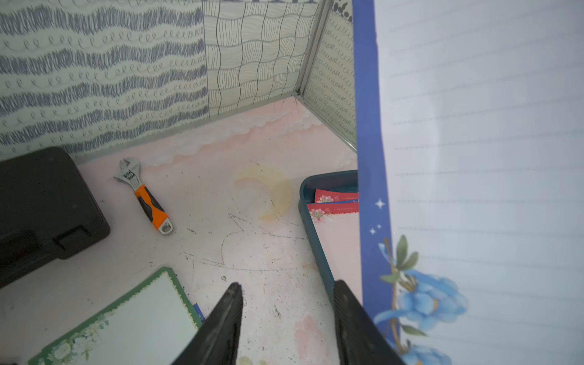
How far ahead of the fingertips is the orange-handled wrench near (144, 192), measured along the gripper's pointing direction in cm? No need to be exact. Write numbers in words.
Twenty-nine centimetres.
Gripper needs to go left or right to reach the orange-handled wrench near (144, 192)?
Left.
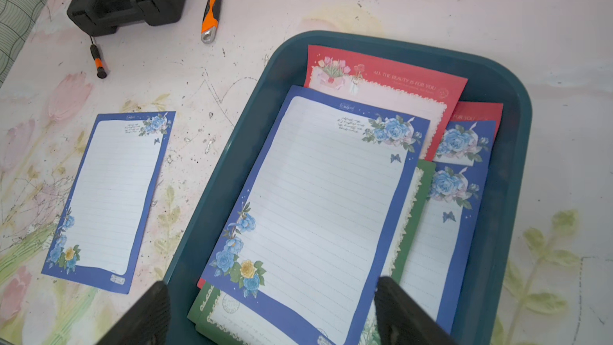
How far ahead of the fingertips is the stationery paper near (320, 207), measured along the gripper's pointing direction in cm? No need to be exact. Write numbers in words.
Seventeen centimetres.
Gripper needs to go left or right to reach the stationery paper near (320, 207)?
Right.
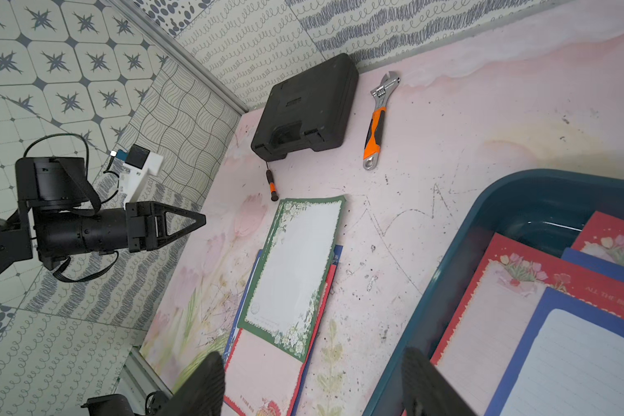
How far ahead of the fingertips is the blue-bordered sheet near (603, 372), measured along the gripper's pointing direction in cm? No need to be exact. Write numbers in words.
Eight centimetres.
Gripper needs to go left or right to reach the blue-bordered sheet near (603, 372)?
Right.
